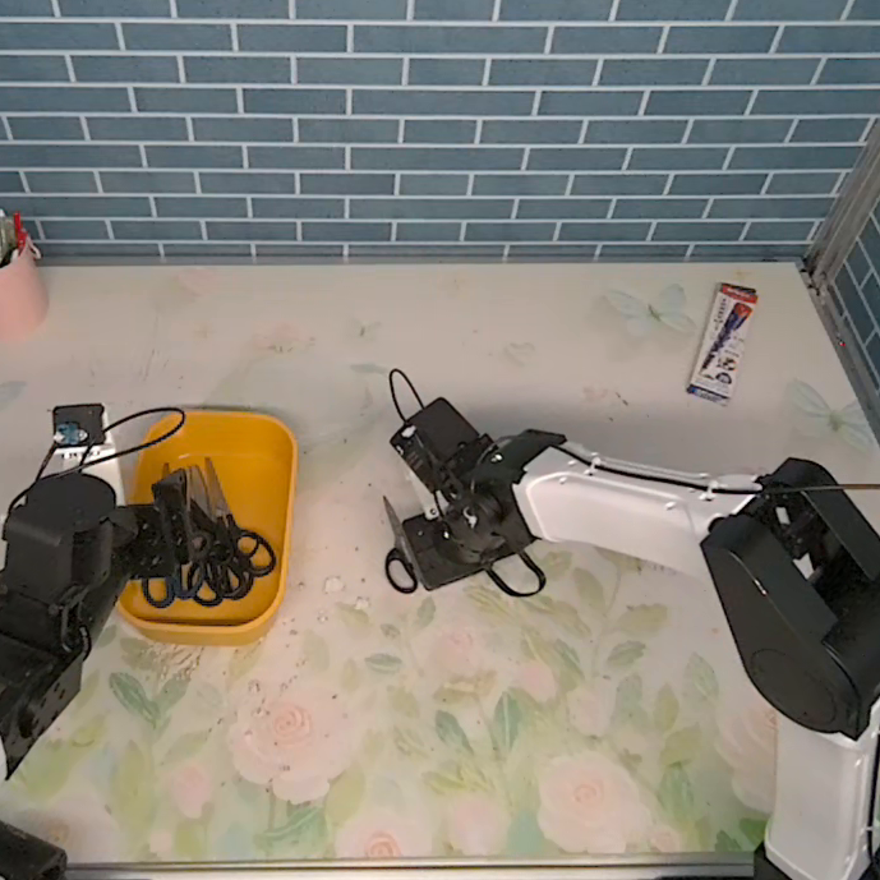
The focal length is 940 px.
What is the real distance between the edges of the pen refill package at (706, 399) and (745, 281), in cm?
19.1
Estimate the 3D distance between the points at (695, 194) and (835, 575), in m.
0.729
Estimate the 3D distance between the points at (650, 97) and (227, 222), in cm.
53.9
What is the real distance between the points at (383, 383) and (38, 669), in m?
0.611
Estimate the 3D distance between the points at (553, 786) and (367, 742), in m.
0.168
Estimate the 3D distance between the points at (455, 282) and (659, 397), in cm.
29.3
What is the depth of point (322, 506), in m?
1.018
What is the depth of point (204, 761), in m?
0.844
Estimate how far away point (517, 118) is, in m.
1.100
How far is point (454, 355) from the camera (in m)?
1.144
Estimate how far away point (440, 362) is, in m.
1.140
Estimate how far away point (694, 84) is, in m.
1.069
